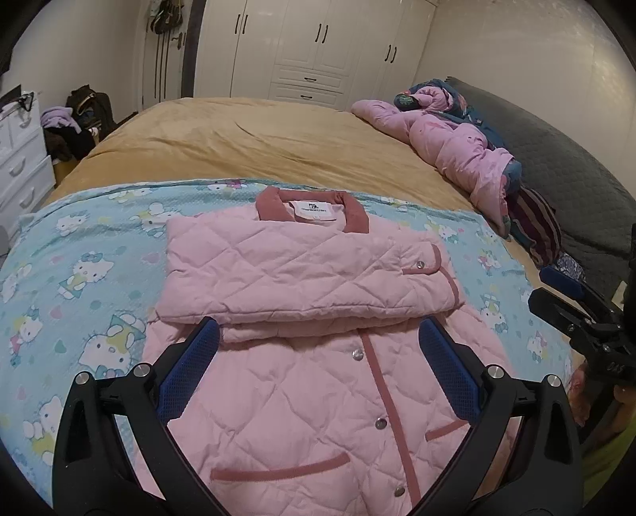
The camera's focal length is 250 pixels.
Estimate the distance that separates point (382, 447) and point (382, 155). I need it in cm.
I get 104.2 cm.
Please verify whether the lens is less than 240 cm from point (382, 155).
Yes.
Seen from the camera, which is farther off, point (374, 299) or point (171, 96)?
Point (171, 96), by depth.
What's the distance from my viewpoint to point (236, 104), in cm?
Roughly 120.8 cm.
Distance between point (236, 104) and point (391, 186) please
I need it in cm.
Looks like 108.9 cm.
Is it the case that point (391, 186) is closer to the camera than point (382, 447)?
No.
